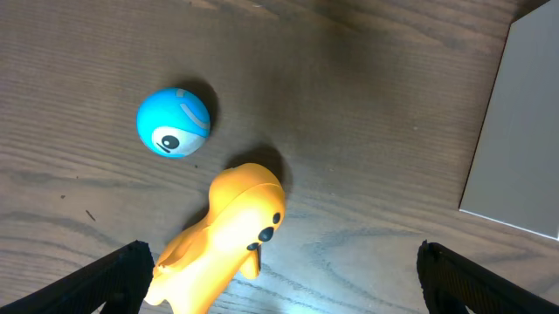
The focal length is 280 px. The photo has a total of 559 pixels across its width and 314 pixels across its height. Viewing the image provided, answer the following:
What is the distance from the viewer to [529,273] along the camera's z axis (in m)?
0.269

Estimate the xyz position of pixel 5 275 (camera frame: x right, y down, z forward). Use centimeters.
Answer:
(-27.4, 11.7, 28.0)

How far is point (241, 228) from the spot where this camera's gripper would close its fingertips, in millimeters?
118

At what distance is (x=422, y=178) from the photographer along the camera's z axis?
27.1 centimetres

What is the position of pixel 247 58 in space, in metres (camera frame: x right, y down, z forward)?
(-0.033, -0.096, 0.274)

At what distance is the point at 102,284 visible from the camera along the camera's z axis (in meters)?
0.073

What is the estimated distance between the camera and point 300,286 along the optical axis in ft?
0.899

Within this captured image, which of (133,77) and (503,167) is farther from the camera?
(133,77)

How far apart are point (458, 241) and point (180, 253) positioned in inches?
9.95

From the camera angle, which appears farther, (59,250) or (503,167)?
(59,250)

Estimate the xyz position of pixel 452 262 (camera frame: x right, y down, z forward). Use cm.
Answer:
(4.5, 2.8, 7.5)

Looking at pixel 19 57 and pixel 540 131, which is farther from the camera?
pixel 19 57

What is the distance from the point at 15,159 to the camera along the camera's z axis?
10.98 inches

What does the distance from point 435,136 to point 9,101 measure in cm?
42.0

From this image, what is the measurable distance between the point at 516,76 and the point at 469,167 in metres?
0.087

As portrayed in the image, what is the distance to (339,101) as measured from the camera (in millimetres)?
273

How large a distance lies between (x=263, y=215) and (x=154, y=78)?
6.93 inches

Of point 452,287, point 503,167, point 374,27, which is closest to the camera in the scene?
point 452,287

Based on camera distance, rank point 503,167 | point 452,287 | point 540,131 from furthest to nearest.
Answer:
point 503,167, point 540,131, point 452,287

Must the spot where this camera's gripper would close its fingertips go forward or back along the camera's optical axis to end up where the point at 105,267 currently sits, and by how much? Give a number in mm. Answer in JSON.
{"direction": "back", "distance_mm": 21}

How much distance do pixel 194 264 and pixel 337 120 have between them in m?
0.176

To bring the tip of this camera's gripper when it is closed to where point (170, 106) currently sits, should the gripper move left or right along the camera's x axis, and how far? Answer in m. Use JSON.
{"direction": "left", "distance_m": 0.085}

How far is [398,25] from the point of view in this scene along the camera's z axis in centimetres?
27.1

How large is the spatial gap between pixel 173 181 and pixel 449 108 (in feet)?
0.904

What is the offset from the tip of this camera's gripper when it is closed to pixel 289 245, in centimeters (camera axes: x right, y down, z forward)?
(0.8, 5.1, 17.9)

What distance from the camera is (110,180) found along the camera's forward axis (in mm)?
277

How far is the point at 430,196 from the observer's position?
0.889 ft
